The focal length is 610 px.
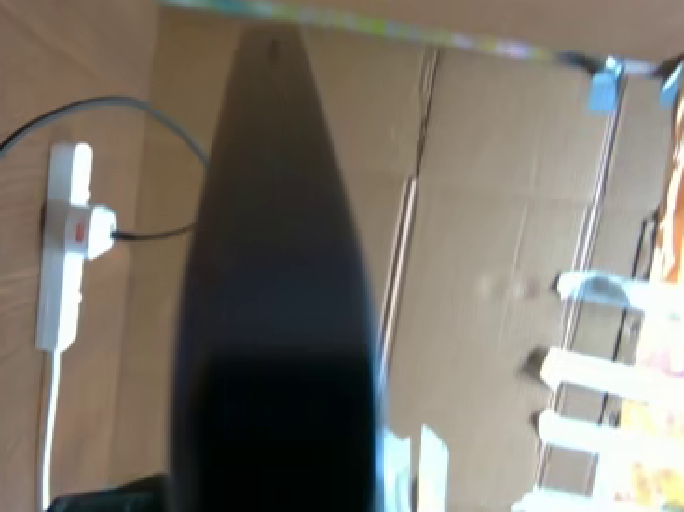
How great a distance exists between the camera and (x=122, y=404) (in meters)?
0.999

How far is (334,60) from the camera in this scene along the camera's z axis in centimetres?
96.4

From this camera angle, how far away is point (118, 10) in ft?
2.287

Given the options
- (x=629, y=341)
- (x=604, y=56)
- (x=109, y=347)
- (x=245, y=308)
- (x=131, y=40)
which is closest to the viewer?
(x=245, y=308)

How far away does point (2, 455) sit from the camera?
516 mm

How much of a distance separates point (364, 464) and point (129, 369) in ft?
3.375

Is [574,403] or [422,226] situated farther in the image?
[574,403]

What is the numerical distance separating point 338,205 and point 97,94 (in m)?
0.682

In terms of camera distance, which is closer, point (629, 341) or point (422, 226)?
point (422, 226)

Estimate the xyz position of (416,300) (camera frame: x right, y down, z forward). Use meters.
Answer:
(0.121, 0.075, 1.032)

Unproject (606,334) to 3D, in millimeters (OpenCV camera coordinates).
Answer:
(446, 134, 1081)

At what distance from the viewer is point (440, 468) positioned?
3.542 ft

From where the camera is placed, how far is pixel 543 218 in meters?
1.040

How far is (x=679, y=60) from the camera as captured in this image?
103.9 cm

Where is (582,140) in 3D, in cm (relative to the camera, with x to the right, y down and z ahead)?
(38.5, -18.7, 103.1)

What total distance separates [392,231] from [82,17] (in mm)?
581

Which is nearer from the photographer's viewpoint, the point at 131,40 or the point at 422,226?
the point at 131,40

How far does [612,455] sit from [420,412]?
35.5 centimetres

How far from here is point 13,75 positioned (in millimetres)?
448

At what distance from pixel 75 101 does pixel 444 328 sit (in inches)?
27.19

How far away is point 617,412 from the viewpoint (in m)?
1.105

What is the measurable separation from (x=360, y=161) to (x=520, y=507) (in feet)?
2.225

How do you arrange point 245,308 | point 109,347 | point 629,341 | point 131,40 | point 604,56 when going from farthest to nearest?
1. point 629,341
2. point 604,56
3. point 109,347
4. point 131,40
5. point 245,308
